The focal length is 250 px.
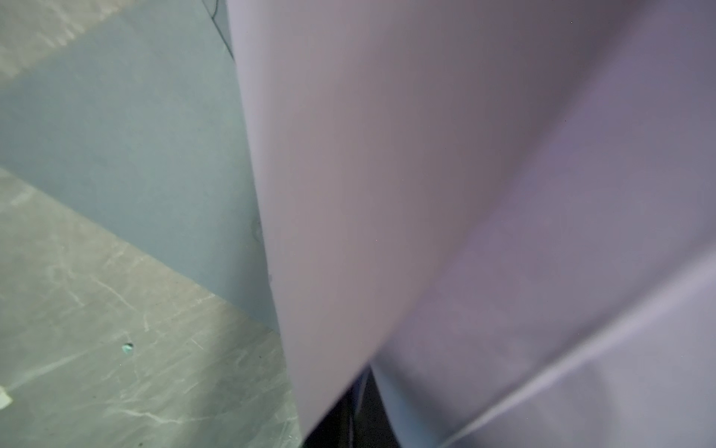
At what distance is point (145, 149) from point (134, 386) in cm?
14.1

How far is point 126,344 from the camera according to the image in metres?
0.14

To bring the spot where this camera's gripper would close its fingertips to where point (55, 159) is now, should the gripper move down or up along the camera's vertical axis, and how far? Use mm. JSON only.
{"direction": "up", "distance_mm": 72}

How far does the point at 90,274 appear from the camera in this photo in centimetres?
12.1

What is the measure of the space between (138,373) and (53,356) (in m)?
0.04

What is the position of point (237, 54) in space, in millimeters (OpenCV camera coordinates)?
(-54, -73, 120)

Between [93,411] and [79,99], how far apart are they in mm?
165

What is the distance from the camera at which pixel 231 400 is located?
0.700 feet

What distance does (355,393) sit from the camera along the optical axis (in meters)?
0.07

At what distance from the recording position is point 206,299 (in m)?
0.16

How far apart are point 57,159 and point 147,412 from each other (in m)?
0.16

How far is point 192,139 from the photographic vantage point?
122mm

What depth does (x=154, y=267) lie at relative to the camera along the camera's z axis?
0.14 meters

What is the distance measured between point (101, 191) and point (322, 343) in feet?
0.47

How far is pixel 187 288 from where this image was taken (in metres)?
0.15

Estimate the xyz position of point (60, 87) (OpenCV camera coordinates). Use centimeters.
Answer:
(-10.8, -4.5, 9.3)

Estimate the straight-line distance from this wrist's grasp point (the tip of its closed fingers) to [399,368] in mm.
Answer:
92

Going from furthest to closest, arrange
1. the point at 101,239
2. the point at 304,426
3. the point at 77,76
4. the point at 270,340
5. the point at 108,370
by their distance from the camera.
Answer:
the point at 270,340 > the point at 108,370 > the point at 101,239 > the point at 77,76 > the point at 304,426

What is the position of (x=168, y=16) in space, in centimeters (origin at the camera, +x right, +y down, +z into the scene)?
(-7.4, -7.6, 10.2)

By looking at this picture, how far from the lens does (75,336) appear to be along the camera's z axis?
0.418 feet

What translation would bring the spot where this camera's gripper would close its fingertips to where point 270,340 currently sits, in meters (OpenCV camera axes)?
(-0.069, 0.046, 0.117)

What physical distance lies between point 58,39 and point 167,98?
0.03 m

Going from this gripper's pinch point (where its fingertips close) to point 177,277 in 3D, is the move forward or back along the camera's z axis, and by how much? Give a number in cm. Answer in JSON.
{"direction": "forward", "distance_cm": 5.0}

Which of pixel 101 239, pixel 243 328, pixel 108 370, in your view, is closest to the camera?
pixel 101 239

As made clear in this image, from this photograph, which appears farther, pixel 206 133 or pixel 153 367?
pixel 153 367

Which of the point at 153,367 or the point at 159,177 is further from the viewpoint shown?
the point at 153,367

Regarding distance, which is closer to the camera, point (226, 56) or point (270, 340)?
point (226, 56)
